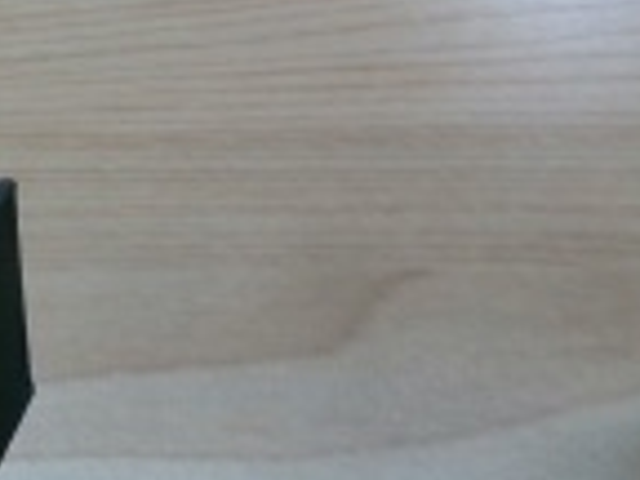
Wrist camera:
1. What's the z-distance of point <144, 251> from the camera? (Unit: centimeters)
15.0
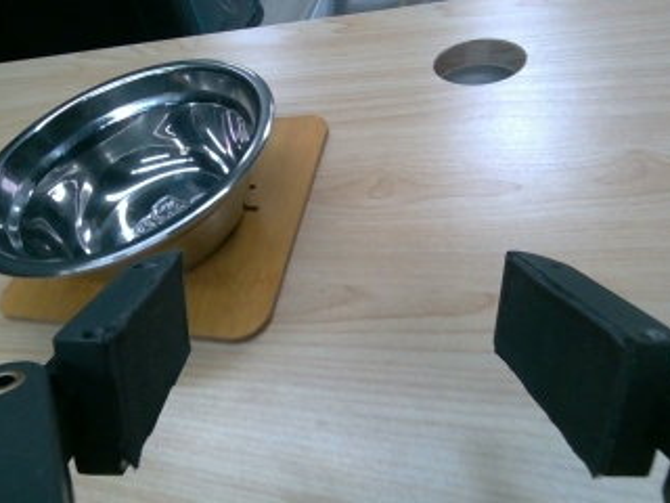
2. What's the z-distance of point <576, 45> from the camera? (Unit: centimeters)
25.9
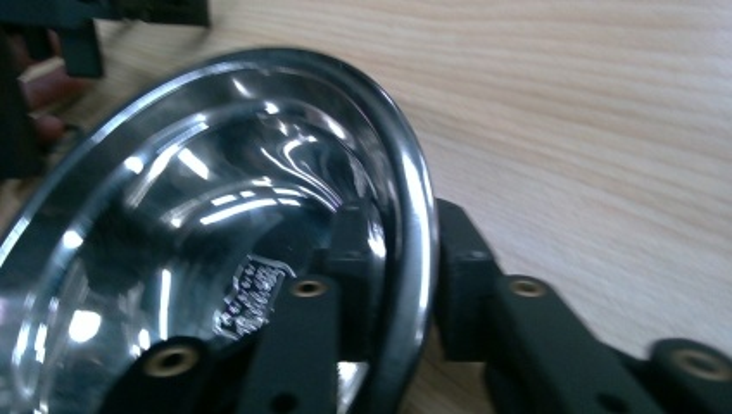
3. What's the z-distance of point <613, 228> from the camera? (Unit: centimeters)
10.2
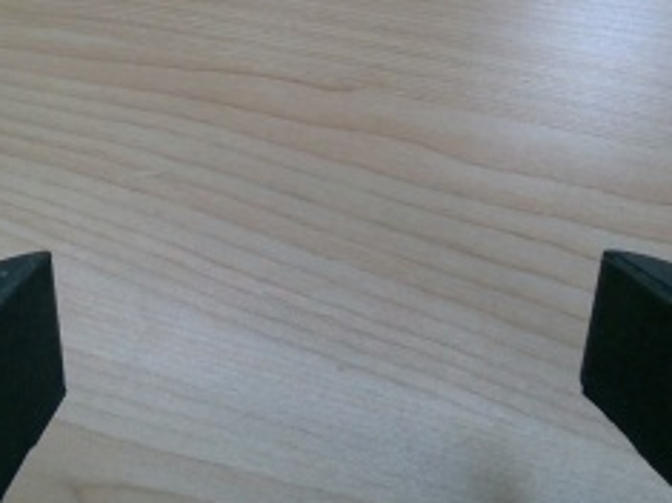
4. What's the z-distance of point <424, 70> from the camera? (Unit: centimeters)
19.1
